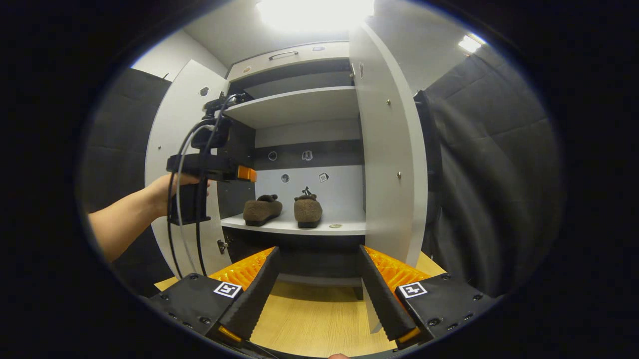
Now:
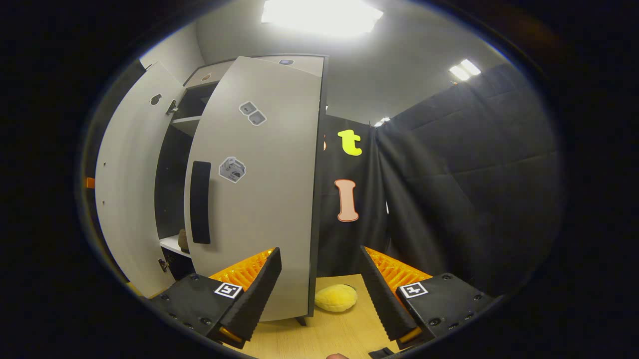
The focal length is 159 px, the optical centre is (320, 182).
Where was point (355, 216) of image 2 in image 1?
hidden
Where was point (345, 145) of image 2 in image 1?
hidden
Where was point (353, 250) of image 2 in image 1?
hidden
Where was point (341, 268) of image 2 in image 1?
hidden
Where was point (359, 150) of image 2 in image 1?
hidden
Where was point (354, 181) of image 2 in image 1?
hidden
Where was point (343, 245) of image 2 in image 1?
hidden
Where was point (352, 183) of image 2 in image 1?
hidden
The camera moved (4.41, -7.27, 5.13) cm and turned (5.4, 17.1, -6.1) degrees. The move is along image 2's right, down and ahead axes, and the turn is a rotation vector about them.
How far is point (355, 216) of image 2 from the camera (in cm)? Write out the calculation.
In image 1: hidden, so can't triangulate
Depth ≈ 96.7 cm
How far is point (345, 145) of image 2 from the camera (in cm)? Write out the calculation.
In image 1: hidden, so can't triangulate
Depth ≈ 104.8 cm
